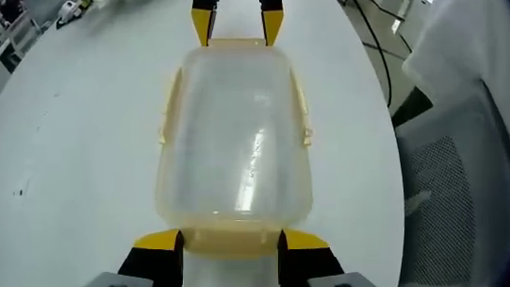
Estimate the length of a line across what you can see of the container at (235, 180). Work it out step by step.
Actual size ≈ 15.8 cm
Edge pixels: (162, 148), (306, 148)
Size in pixels = 306 - 162 = 144 px
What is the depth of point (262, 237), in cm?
11.1
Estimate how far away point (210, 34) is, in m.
0.197
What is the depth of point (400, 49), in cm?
159.8
